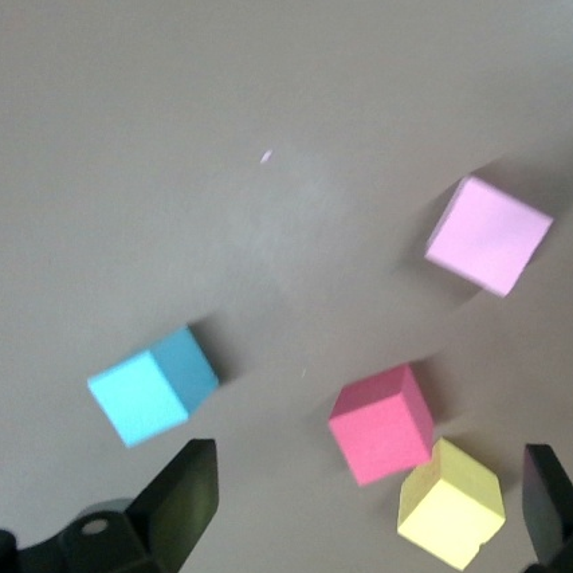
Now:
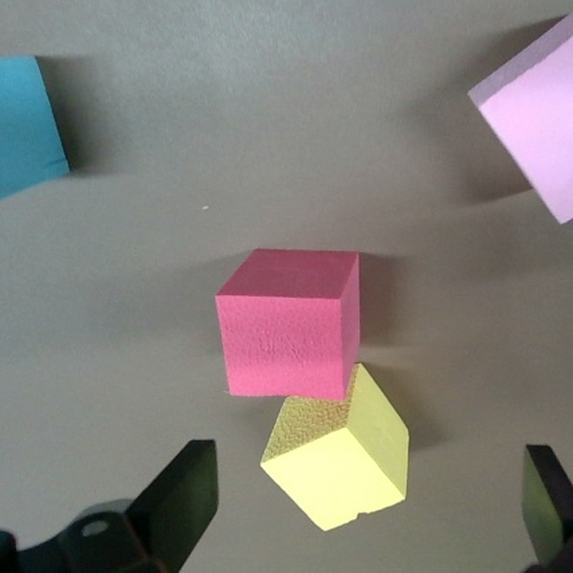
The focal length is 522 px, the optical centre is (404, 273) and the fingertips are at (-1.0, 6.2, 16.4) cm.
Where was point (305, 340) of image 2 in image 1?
[390, 428]
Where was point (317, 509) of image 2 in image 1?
[448, 552]
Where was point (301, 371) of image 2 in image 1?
[395, 449]
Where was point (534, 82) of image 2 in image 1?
[450, 228]
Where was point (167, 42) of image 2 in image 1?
[252, 286]
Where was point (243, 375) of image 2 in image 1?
[362, 468]
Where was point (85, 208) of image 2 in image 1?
[235, 402]
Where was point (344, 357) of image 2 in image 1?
[420, 431]
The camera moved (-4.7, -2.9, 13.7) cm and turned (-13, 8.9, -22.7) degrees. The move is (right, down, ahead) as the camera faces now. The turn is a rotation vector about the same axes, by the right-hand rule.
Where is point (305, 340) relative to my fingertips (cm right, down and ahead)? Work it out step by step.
Match in image 1: (390, 428)
Lens distortion: small
Corrected for the turn = (390, 428) rotated by (13, -8.9, 22.7) degrees = (276, 277)
Parallax in y = 277 − 340 = -63 px
Pixels from centre = 277 − 273 = 4 px
Depth = (focal length × move down − pixels from centre × move ahead) ÷ parallax = (522 × (-2.9) − 4 × 13.7) ÷ (-63) = (-1513.8 − 54.8) ÷ (-63) = -1568.6 ÷ (-63) = 24.9 cm
Right of the camera = (x − centre x) × depth ÷ focal length = (305 − 404) × 24.9 ÷ 522 = -4.7 cm
Down from the camera = (y − centre y) × depth ÷ focal length = (340 − 273) × 24.9 ÷ 522 = 3.2 cm
Offset = (right, down, depth) − fingertips = (-4.7, 3.2, 24.9) − (-1.0, 6.2, 16.4) = (-3.7, -3.0, 8.5) cm
Between the fingers? no
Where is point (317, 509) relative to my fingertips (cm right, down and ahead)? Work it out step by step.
Match in image 1: (448, 552)
Lens distortion: small
Corrected for the turn = (448, 552) rotated by (13, -8.9, 22.7) degrees = (287, 400)
Parallax in y = 400 − 509 = -109 px
Pixels from centre = 400 − 273 = 127 px
Depth = (focal length × move down − pixels from centre × move ahead) ÷ parallax = (522 × (-2.9) − 127 × 13.7) ÷ (-109) = (-1513.8 − 1739.9) ÷ (-109) = -3253.7 ÷ (-109) = 29.9 cm
Right of the camera = (x − centre x) × depth ÷ focal length = (317 − 404) × 29.9 ÷ 522 = -5.0 cm
Down from the camera = (y − centre y) × depth ÷ focal length = (509 − 273) × 29.9 ÷ 522 = 13.5 cm
Offset = (right, down, depth) − fingertips = (-5.0, 13.5, 29.9) − (-1.0, 6.2, 16.4) = (-4.0, 7.3, 13.5) cm
Between the fingers? no
